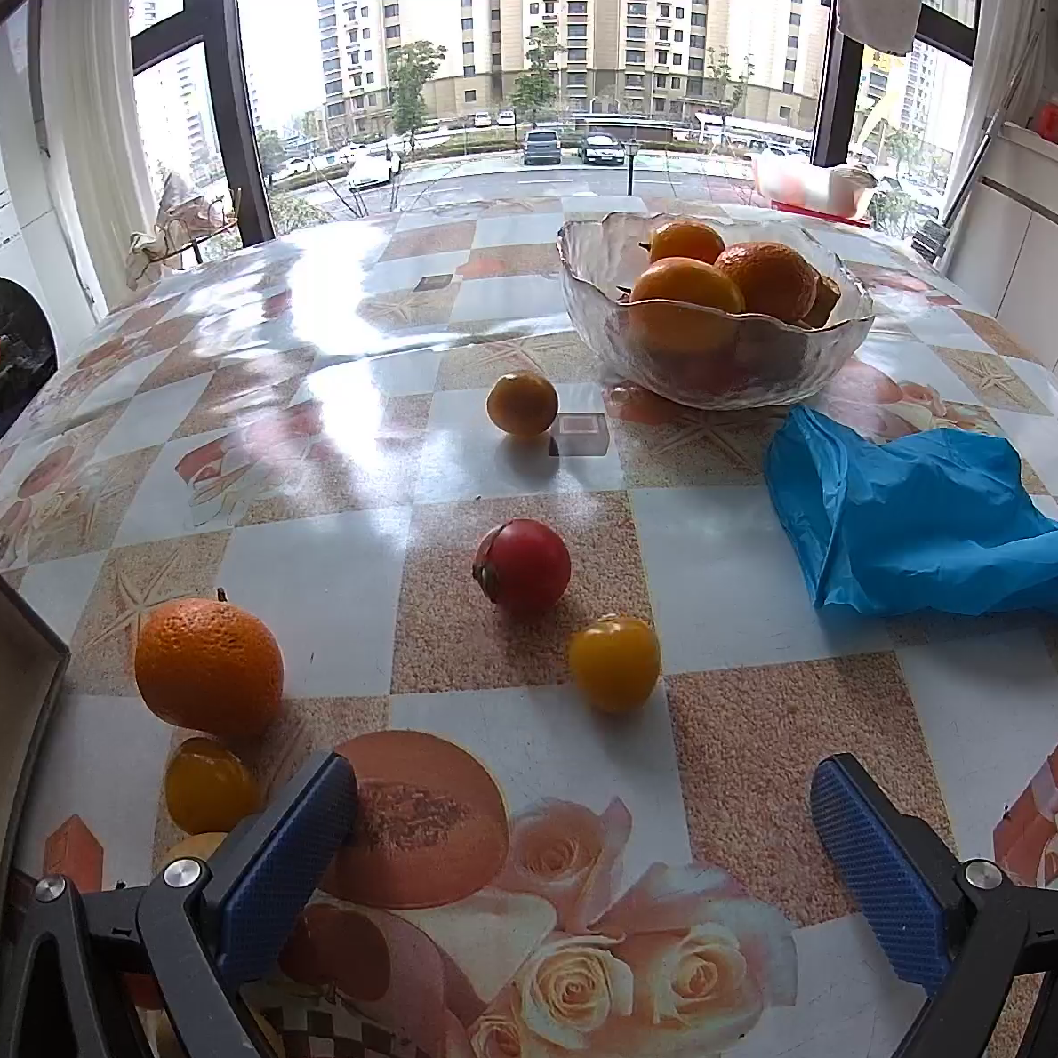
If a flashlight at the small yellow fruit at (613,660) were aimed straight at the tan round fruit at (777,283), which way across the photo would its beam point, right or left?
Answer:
Right
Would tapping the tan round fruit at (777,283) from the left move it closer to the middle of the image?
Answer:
No
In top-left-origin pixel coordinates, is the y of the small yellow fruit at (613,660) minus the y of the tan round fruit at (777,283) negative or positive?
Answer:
Positive
